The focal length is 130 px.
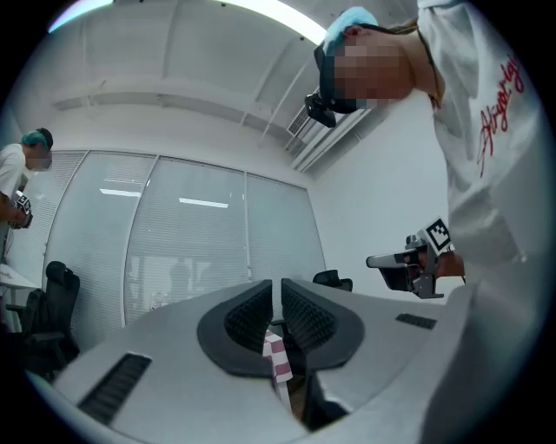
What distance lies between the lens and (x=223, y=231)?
4.037ft

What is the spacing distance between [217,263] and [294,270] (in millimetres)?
851

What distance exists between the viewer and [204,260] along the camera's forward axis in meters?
1.04

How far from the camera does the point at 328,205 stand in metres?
2.03

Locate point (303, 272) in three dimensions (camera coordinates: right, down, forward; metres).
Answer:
(0.330, 0.667, 1.521)

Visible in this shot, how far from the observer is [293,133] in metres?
1.78

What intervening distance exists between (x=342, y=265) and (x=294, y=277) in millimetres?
695

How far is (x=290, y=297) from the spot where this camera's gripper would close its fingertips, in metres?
0.02

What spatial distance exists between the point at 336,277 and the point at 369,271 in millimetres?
512

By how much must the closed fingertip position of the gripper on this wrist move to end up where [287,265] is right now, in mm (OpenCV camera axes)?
(111, 488, 1333)

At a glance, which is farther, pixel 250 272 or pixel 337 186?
pixel 337 186

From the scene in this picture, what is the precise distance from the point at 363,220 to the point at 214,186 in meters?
1.86

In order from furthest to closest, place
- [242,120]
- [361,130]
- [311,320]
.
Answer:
[242,120]
[361,130]
[311,320]

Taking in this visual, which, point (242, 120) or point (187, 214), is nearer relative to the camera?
point (187, 214)

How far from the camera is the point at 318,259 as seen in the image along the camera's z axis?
67.84 inches

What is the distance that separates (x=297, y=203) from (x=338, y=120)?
1.37 meters

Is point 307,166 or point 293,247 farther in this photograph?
point 307,166

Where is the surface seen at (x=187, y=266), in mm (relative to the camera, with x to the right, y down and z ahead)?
(-755, 407, 943)

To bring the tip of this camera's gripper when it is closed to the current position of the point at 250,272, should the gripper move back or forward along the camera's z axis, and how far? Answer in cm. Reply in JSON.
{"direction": "forward", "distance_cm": 107.2}

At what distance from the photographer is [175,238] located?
0.97 meters

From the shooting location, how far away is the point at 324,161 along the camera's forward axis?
232.7 centimetres

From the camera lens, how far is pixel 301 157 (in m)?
2.10

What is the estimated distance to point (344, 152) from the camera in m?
1.95

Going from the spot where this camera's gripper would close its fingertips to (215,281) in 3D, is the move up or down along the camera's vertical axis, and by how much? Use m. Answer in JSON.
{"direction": "down", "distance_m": 0.499}

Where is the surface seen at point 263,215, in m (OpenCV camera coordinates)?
(-0.156, -0.038, 1.554)

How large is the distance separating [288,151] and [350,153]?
3.853ft

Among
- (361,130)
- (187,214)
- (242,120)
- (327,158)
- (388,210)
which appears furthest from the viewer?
(327,158)
